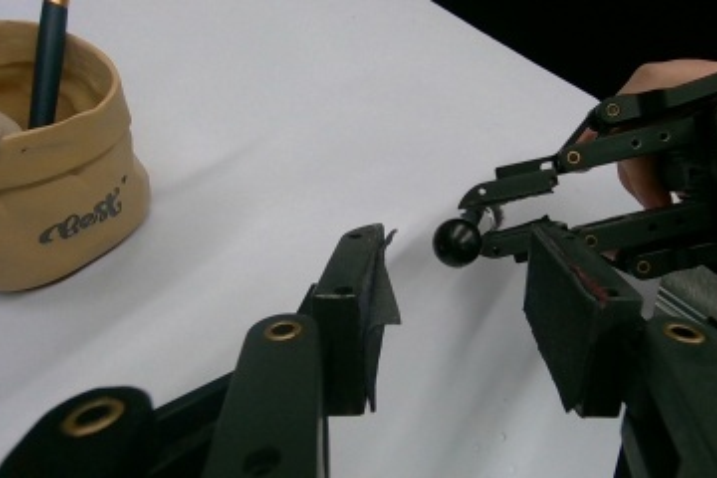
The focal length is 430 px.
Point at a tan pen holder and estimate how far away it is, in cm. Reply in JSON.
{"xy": [72, 180], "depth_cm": 16.1}
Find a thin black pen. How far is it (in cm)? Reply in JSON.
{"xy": [44, 102], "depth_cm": 16.8}
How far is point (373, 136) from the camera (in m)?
0.32
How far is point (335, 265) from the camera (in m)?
0.08
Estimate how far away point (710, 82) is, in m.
0.15
